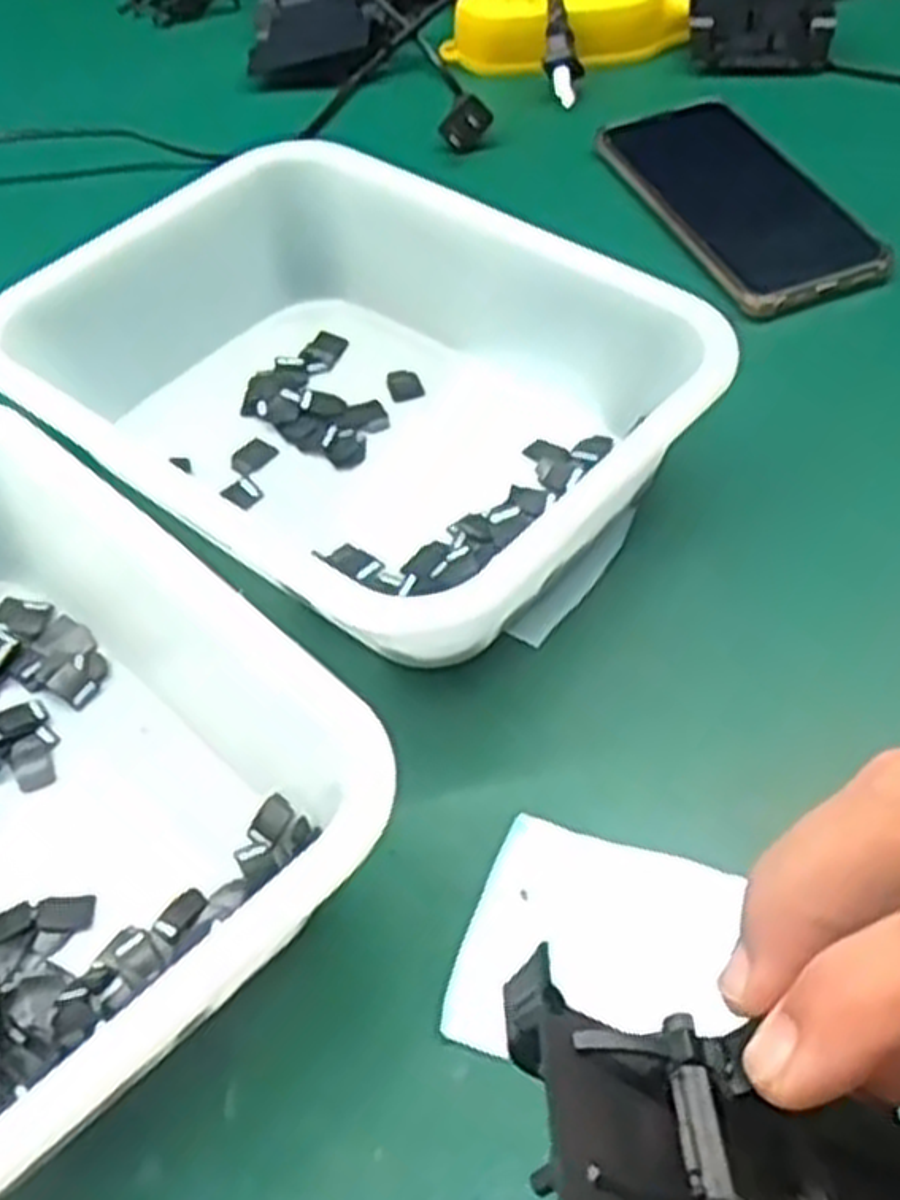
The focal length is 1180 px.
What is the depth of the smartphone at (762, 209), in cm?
56.6
